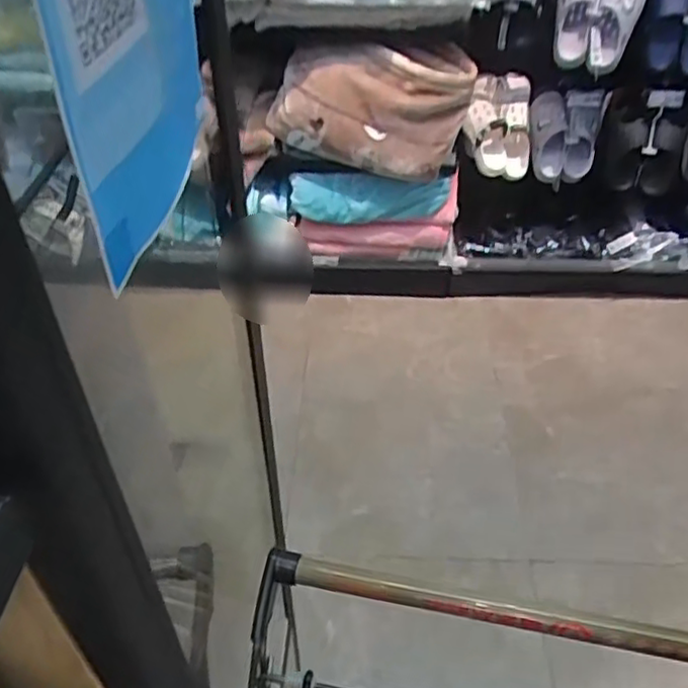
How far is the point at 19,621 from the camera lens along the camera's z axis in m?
0.347

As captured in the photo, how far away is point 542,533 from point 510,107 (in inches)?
43.64

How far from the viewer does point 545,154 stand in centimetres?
189.8

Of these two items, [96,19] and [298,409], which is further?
[298,409]

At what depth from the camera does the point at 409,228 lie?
6.682 feet

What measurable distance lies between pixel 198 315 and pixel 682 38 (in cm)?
152.3

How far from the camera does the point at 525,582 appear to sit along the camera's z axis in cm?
154.3

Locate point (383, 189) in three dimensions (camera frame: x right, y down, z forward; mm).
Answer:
(116, -449, 1932)

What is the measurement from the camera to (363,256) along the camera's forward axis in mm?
2112

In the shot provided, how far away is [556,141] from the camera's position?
1872 mm

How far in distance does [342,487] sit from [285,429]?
30.7 cm

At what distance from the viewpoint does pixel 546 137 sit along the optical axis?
1.879 metres

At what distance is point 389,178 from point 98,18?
5.441 feet

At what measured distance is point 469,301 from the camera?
213.2 centimetres

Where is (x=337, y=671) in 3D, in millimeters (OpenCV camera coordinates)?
(-14, 707, 1435)

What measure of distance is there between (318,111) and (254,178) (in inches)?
12.86

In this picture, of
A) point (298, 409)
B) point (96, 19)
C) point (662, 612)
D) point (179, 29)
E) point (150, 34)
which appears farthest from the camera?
point (298, 409)

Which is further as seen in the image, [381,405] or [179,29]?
[381,405]

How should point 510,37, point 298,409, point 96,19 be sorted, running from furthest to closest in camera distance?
point 298,409 > point 510,37 > point 96,19

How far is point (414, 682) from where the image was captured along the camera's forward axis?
1.449 meters

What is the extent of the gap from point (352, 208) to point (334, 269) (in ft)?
0.760

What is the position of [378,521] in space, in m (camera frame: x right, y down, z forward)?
(0.089, 0.450, 1.685)

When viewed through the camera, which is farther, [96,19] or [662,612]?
[662,612]
